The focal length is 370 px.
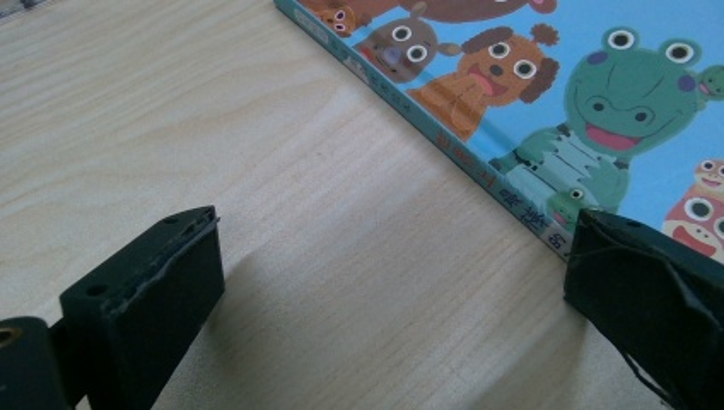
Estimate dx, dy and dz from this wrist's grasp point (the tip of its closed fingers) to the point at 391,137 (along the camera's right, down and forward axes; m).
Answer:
(0.000, -0.029, 0.006)

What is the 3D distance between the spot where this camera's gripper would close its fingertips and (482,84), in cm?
5.4

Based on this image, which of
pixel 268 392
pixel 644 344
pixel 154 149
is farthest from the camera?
pixel 154 149

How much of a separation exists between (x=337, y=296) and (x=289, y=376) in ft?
0.073

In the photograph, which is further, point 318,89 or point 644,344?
point 318,89

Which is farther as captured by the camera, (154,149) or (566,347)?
(154,149)

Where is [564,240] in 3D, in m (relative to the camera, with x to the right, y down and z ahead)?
(0.053, 0.009, 0.096)

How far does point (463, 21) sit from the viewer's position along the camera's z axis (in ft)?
0.440

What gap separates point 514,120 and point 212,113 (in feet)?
0.320

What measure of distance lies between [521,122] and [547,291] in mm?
49

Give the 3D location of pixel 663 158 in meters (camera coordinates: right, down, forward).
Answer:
(0.078, -0.012, 0.095)

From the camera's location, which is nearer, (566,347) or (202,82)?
(566,347)

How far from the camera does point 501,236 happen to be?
0.342ft

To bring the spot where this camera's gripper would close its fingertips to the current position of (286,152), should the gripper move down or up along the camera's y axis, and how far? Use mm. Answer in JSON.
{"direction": "up", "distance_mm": 24}

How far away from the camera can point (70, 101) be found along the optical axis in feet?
0.421

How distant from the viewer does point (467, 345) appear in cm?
9.2

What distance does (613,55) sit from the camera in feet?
0.352

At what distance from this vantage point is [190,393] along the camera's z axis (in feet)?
0.287

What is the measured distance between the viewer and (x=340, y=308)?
0.096 metres

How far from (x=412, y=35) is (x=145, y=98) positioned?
3.80 inches

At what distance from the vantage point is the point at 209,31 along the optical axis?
14.3cm

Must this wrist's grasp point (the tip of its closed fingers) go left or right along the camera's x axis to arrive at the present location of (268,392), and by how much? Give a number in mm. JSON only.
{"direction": "left", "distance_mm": 32}

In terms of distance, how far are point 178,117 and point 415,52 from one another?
0.277 ft

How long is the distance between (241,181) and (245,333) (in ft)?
0.147

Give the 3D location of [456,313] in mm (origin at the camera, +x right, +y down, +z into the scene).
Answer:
(24, 28, 95)

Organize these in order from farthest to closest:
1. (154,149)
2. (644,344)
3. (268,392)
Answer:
(154,149), (268,392), (644,344)

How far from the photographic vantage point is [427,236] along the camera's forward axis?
0.343 feet
